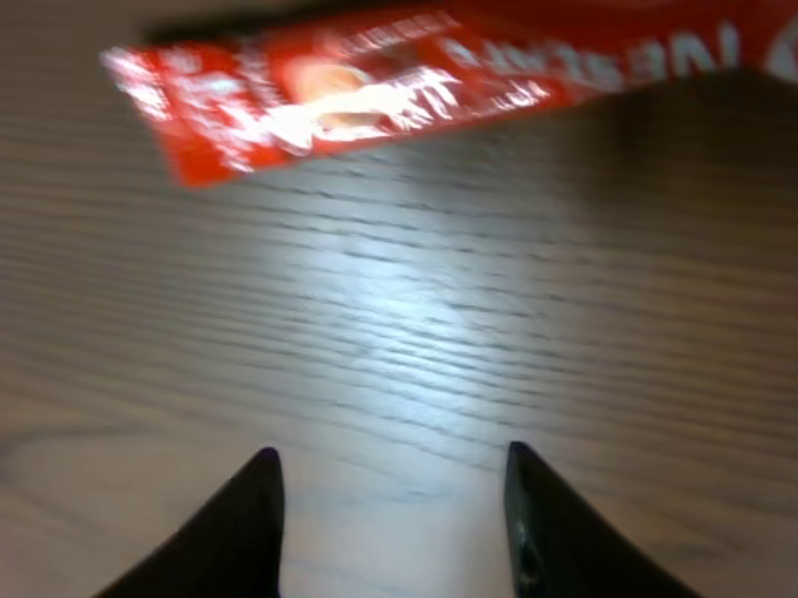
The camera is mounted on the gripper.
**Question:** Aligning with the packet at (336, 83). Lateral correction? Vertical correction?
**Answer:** Left: 0.4 inches / up: 2.6 inches.

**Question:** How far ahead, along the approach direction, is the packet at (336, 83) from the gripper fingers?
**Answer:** 1.8 inches.

